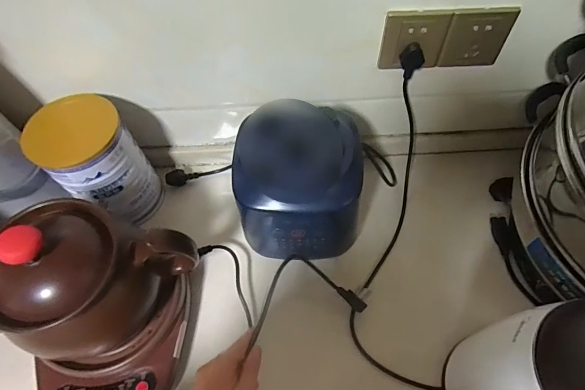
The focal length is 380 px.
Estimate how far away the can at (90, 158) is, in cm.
60.3
